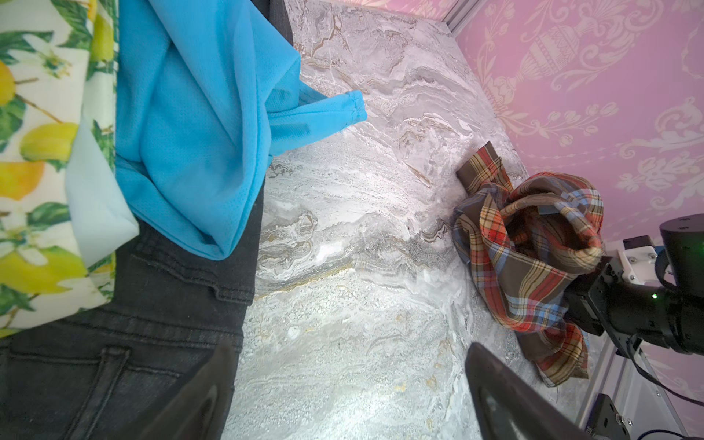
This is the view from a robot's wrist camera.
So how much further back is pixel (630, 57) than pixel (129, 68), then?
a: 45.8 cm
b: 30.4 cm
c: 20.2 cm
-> b: 30.4 cm
